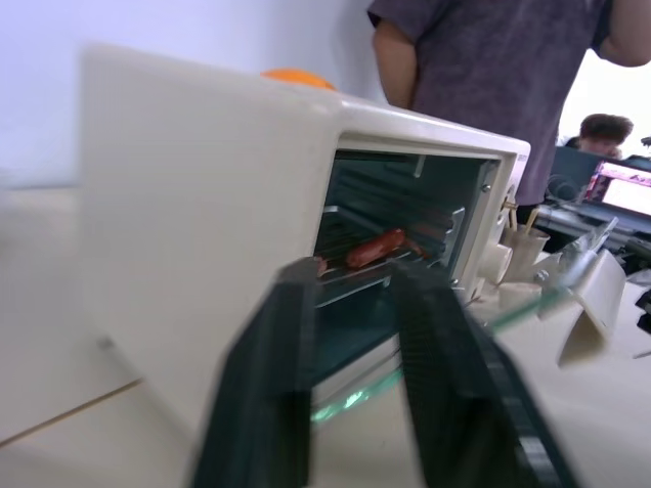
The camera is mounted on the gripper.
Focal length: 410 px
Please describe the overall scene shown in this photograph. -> A small white oven with its glass door open stands on a white surface, and a reddish-brown, sausage-like item rests on the rack inside. The dark fingers of a gripper extend toward the opening. Behind the oven, a person in a dark shirt is standing, and another person's head is visible near a lit screen.
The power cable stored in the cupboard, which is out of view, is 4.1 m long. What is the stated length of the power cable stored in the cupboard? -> The power cable is stated to be 4.1 m long.
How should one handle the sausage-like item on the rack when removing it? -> It should be grasped gently around its middle and drawn straight out, without striking the rack or the open glass door.
does the surface at 353,252 sit further than 80 centimeters away from the lens
Answer yes or no. -> No.
The surface at 537,131 — depth? -> Close to 84.7 centimeters.
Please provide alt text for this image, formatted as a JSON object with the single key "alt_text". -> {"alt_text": "A dark two-fingered gripper in front of an open white toaster oven on a white surface, with people in the background."}
Along the viewing direction, how far away is the surface at 570,48? -> Around 81.1 centimeters.
